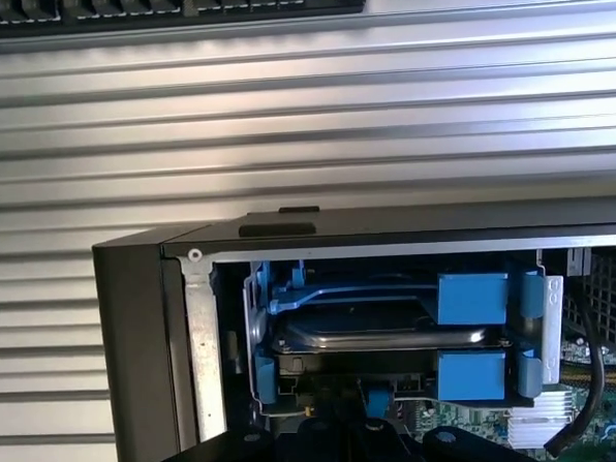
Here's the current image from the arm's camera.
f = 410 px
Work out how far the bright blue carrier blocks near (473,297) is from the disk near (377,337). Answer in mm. 41 millimetres.
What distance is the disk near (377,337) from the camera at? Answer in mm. 168 millimetres.
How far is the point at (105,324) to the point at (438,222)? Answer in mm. 138 millimetres.
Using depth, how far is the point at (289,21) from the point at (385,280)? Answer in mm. 218 millimetres.
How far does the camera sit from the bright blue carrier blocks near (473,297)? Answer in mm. 158 millimetres.
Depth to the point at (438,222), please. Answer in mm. 170 millimetres.
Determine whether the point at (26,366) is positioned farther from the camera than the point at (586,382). Yes.
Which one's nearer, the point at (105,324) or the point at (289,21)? The point at (105,324).
